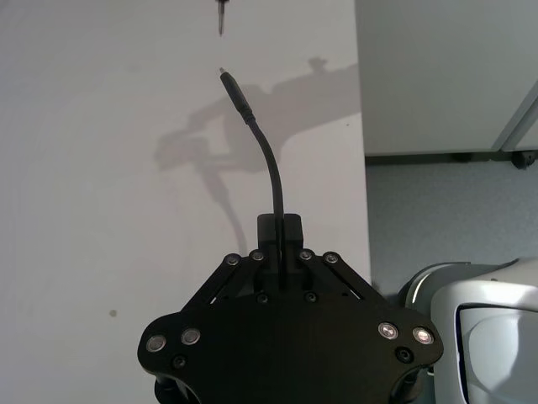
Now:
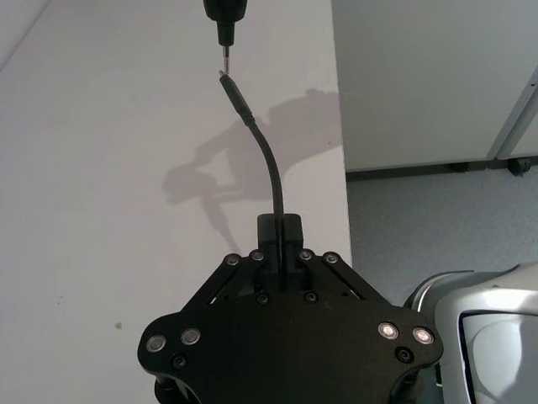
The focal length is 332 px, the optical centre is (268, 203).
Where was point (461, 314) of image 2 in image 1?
[459, 306]
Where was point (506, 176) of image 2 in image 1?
[509, 168]
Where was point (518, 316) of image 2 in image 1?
[516, 311]
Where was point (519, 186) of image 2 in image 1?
[521, 179]
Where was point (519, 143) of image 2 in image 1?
[525, 136]
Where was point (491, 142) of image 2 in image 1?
[498, 133]
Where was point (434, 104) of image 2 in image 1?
[443, 90]
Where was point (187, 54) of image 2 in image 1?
[187, 12]
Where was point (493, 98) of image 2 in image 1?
[505, 86]
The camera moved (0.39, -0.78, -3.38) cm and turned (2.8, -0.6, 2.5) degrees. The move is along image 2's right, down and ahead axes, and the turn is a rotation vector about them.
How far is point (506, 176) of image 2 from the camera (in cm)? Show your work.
In image 1: (509, 168)
Lens distortion: small
Without the rotation = (509, 168) rotated by (-2.8, 0.6, -2.5) degrees = (512, 174)
Parallax in x = 512 − 506 = 6 px, too small to triangulate
Estimated depth ≈ 154.5 cm
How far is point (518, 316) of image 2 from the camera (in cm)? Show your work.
In image 1: (516, 311)
Lens distortion: small
Without the rotation = (516, 311) rotated by (-2.8, 0.6, -2.5) degrees = (531, 319)
Parallax in x = 531 − 518 = 13 px
Pixels from centre = 531 − 268 = 263 px
Depth = (focal length × move right − pixels from centre × move ahead) / parallax = (332 × 0.39 − 263 × (-3.38)) / 13 = (129.48 − (-888.94)) / 13 = 1018.42 / 13 = 78.3 cm
